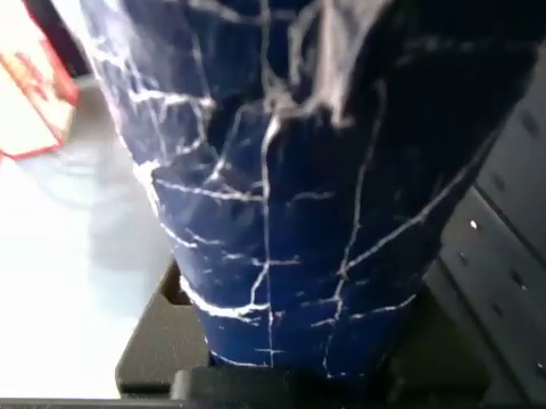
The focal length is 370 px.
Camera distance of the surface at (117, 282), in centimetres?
Approximately 22.2 centimetres.
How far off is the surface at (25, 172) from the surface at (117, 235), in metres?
Roughly 0.122 metres in a straight line.
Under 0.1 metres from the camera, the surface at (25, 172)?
No
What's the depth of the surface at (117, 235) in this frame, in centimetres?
It's 24.4 centimetres away.
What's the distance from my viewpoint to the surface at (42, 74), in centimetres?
The surface at (42, 74) sits about 30.5 centimetres away.
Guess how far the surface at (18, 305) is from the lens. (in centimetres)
It's about 21.6 centimetres away.
